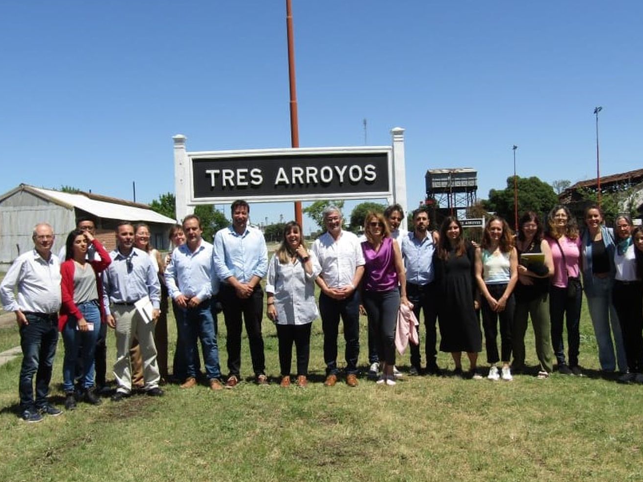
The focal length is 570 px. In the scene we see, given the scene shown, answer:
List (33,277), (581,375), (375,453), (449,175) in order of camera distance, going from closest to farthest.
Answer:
(375,453) → (33,277) → (581,375) → (449,175)

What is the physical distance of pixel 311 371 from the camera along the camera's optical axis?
21.5ft

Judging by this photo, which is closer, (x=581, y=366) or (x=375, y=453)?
(x=375, y=453)

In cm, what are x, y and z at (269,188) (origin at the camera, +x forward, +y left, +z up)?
(704, 64, 66)

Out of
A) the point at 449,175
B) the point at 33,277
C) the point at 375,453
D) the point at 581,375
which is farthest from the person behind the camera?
the point at 449,175

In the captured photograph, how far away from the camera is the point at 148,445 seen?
4253 millimetres

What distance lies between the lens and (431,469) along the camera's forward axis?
3683 millimetres

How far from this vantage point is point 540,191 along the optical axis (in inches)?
2481

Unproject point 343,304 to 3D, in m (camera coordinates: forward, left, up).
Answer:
(5.80, -0.23, -0.65)

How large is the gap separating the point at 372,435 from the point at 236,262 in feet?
7.72

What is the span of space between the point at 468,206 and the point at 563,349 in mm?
53144

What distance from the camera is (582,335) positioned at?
8.72m

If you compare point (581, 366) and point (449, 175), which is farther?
point (449, 175)

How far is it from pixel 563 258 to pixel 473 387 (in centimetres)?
176

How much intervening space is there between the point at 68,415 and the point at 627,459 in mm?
4514

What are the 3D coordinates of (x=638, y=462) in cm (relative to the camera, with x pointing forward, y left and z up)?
(370, -211, -147)

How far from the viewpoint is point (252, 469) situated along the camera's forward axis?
12.4ft

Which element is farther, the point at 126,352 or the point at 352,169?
the point at 352,169

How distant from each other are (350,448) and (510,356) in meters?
2.91

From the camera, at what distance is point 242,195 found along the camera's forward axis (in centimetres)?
704

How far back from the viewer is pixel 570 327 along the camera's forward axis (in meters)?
6.17

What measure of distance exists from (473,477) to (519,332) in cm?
283

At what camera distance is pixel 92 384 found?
5.55 metres
